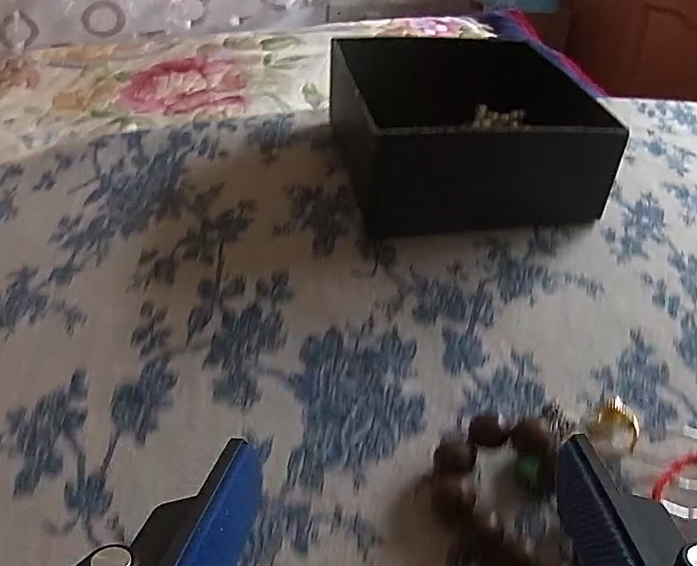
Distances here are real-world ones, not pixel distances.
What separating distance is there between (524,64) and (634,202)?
0.113 metres

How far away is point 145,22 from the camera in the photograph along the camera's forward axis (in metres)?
1.836

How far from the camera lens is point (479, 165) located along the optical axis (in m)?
0.243

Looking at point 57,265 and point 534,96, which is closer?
point 57,265

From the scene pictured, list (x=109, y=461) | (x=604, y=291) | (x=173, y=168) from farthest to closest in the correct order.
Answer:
(x=173, y=168) > (x=604, y=291) > (x=109, y=461)

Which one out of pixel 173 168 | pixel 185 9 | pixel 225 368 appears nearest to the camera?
pixel 225 368

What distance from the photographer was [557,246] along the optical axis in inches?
10.43

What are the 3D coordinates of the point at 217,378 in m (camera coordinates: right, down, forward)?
(-0.049, 0.035, 0.205)

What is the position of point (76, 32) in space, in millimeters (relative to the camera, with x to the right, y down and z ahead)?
(-1016, -911, 1768)

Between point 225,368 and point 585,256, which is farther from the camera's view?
point 585,256

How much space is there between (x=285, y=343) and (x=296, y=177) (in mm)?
118

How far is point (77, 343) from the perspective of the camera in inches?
8.48

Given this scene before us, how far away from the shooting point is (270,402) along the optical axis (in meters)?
0.198

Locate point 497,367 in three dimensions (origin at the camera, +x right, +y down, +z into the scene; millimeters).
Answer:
(57, 32, 210)

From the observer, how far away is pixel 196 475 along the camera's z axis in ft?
0.575

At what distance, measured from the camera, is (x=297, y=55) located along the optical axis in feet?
3.978

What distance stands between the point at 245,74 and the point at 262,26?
1022mm

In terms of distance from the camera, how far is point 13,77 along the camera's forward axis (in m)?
1.078

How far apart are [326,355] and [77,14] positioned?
6.772ft

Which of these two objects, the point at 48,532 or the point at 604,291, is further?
the point at 604,291

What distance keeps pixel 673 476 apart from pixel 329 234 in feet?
0.597

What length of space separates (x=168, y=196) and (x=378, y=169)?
12.2 centimetres

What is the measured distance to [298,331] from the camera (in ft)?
0.732
